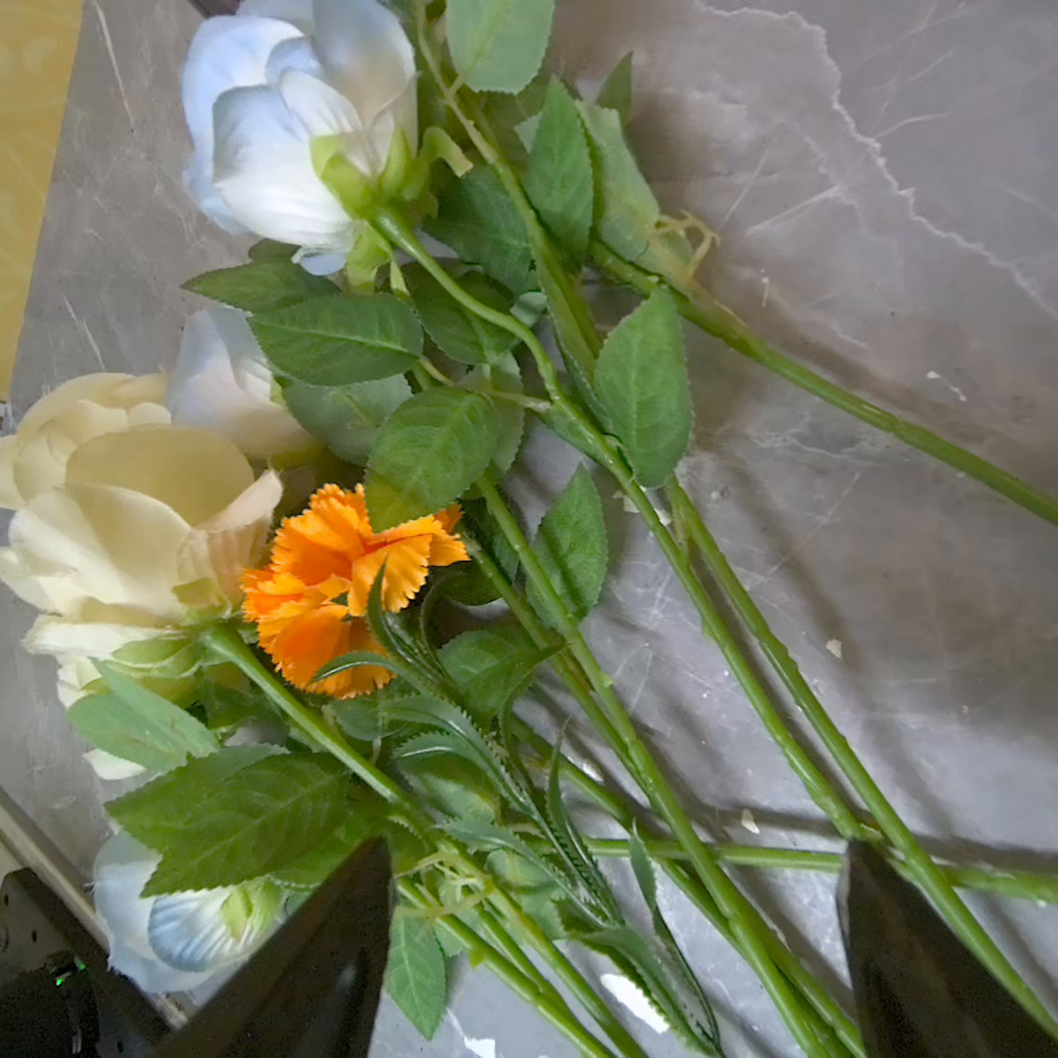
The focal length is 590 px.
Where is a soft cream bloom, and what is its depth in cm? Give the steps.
Pixel: (295, 71)
Edges: (191, 137), (416, 137)
Size in the image = 416 - 191 = 225 px
Actual size ~ 6.7 cm
Depth = focal length * actual size / size in the image = 590 * 6.7 / 225 = 17.6 cm
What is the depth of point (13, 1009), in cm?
29.1
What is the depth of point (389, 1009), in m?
0.234
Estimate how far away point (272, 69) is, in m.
0.171
